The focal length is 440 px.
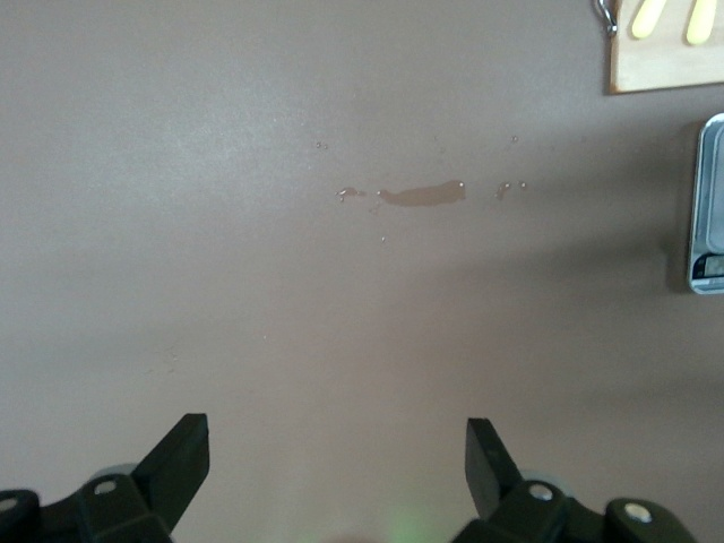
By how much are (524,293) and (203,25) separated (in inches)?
19.15

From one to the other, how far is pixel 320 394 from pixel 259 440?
114 mm

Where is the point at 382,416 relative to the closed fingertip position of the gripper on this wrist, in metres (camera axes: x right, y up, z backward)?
(0.034, -0.128, -0.431)

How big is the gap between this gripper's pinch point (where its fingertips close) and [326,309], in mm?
397

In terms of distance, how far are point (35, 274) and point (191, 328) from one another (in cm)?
20.9

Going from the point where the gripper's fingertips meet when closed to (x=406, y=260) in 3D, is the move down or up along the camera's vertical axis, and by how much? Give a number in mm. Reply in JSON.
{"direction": "up", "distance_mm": 82}

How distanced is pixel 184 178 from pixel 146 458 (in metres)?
0.46

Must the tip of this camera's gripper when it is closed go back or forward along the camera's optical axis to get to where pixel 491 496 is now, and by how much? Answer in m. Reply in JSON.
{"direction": "back", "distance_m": 0.044}

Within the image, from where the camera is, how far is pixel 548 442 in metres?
0.60

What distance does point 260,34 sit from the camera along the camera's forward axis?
0.48m

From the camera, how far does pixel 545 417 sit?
59.0 cm

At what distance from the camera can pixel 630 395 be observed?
57.9 centimetres

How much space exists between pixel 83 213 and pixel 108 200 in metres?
0.04

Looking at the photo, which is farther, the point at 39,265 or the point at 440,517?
the point at 440,517

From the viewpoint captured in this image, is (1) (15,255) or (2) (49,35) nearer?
(2) (49,35)

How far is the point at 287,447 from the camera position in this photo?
2.004ft

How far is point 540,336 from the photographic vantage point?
56.1 centimetres

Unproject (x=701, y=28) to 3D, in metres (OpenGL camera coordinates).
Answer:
(0.348, 0.256, -0.452)

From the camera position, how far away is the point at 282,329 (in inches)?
22.33

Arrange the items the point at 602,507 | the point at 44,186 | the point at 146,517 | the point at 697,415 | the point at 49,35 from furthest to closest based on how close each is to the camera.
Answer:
the point at 602,507 → the point at 697,415 → the point at 44,186 → the point at 49,35 → the point at 146,517

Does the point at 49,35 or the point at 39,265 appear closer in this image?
the point at 49,35

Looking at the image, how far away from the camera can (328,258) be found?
54.2 centimetres

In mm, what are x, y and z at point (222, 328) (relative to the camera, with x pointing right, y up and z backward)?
(-186, -68, -569)

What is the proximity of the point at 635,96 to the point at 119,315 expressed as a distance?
2.221 ft

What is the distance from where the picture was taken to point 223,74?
0.49m

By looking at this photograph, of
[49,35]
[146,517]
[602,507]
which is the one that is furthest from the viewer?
[602,507]

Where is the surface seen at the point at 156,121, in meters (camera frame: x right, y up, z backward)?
(-0.243, 0.180, -0.506)
